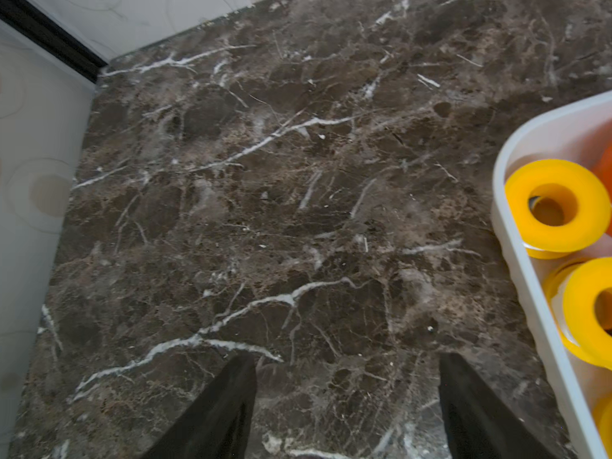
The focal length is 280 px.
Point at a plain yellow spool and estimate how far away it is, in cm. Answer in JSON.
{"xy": [560, 206], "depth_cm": 19.0}
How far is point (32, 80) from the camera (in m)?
0.405
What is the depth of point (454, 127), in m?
0.259
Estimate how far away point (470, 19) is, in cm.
29.0
